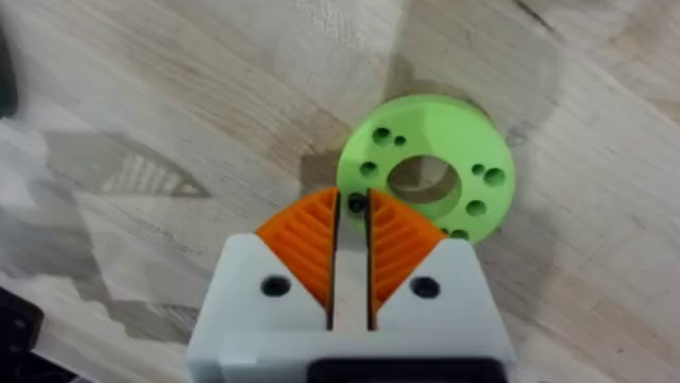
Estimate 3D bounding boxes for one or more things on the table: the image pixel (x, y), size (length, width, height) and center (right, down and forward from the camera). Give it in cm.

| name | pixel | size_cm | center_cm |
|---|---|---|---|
| green plastic disc | [454, 131] | [8.6, 6.2, 2.8] | [4.9, -1.6, 19.6] |

